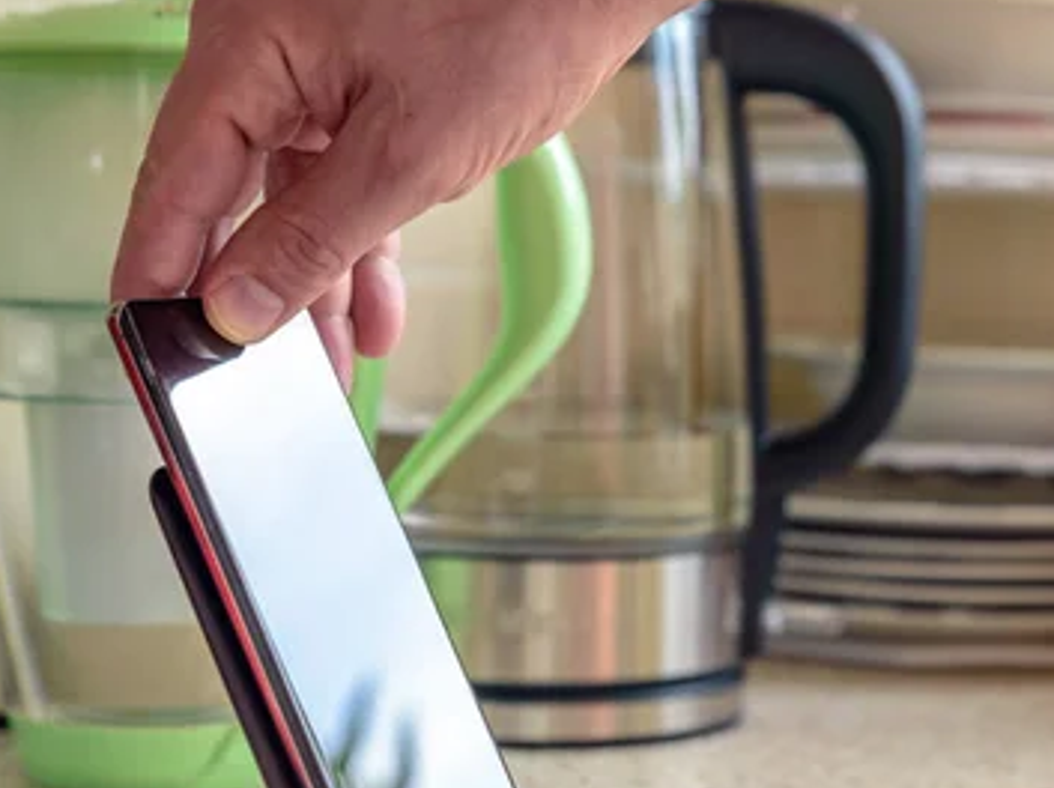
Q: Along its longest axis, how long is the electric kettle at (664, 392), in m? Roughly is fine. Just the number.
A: 0.24
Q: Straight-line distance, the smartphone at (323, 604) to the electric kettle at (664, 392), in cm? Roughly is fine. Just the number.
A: 30
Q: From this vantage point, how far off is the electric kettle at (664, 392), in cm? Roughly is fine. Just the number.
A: 110
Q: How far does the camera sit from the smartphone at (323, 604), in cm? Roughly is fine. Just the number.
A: 82
